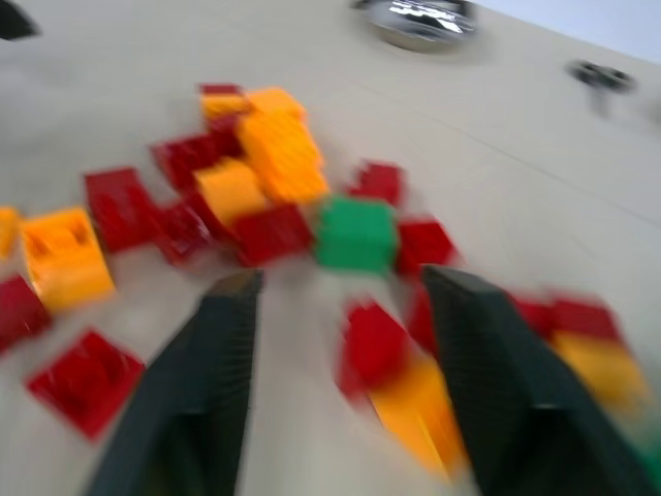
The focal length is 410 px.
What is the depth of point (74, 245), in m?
0.21
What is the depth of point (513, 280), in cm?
25.1
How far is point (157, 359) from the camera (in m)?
0.07
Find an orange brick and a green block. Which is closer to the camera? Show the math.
Orange brick: at (69, 276), depth ~ 19.7 cm
Green block: at (356, 237), depth ~ 22.4 cm
Comparison: 19.7 < 22.4
Answer: orange brick
